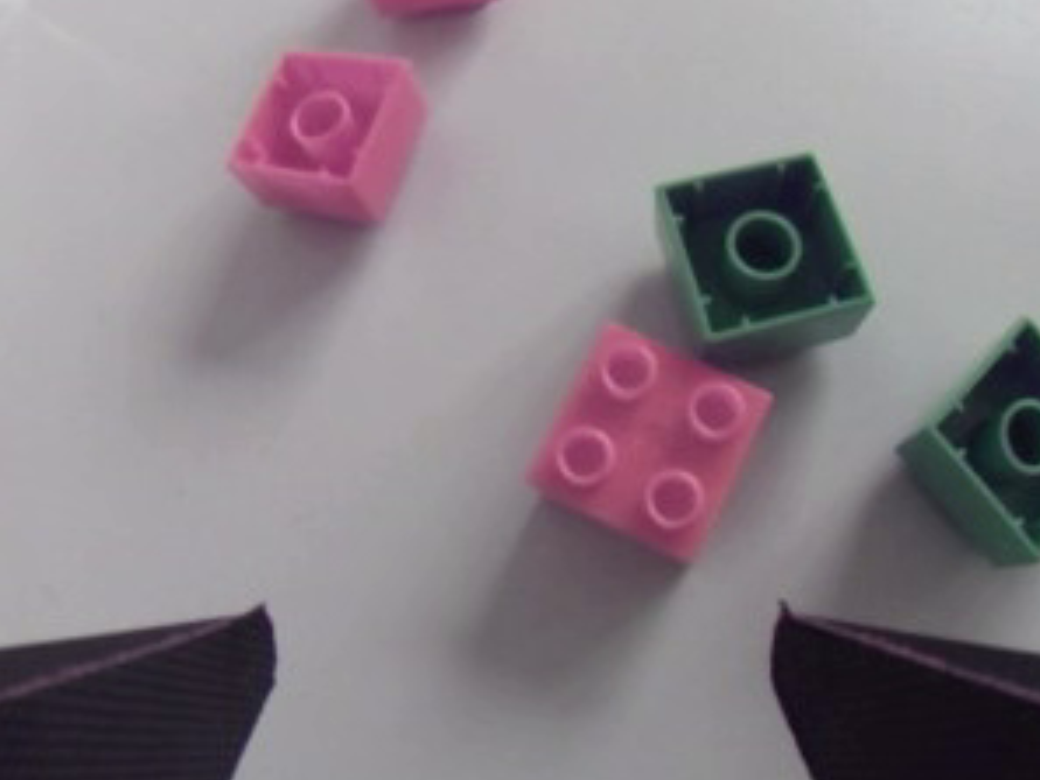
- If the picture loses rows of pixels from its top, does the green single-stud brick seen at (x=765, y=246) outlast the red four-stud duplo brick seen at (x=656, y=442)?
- No.
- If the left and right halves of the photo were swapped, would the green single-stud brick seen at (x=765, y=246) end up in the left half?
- Yes.
